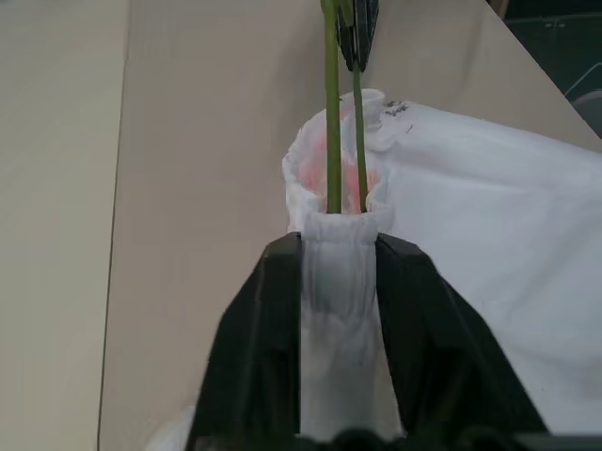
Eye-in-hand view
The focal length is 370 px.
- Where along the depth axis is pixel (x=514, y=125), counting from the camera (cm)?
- 25.9 cm.
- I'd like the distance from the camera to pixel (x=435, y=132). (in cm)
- 25.7 cm.
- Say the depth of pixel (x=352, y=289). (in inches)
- 3.5 in.
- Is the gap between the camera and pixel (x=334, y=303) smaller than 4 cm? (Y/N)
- N.
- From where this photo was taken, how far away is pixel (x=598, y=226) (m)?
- 0.216 m.
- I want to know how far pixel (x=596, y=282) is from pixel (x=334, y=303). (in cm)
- 19.2 cm.
